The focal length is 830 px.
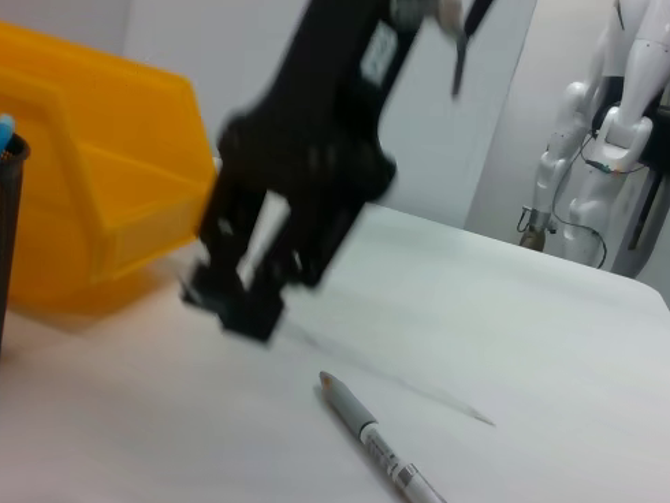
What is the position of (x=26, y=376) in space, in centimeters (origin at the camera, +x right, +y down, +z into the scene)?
(-14.0, 5.7, 37.8)

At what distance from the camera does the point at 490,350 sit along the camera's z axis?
1.790ft

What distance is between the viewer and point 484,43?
0.835m

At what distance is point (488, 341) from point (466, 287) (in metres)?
0.103

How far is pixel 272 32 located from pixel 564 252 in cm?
116.3

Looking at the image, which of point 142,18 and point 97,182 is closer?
point 97,182

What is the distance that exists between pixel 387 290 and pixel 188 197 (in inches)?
7.02

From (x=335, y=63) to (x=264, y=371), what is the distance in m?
0.203

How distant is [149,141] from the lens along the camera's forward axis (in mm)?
528

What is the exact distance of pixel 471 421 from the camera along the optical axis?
1.453 feet

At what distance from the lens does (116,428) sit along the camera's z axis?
356 millimetres

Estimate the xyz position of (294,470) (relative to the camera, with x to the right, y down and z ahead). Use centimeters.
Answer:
(-1.7, 9.4, 35.9)

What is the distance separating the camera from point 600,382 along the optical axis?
54.1 centimetres

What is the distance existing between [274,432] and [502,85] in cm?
55.9

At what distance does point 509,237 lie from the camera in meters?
2.584

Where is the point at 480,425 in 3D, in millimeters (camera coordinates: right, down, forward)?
(76, 92, 440)

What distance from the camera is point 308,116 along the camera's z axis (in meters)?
0.289

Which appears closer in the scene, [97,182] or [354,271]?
[97,182]

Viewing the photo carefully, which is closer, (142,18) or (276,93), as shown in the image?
(276,93)

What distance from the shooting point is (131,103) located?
525 millimetres

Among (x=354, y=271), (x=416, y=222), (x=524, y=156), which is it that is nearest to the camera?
(x=354, y=271)

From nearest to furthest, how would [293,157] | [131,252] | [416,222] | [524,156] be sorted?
[293,157]
[131,252]
[416,222]
[524,156]

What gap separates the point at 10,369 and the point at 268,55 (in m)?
0.567
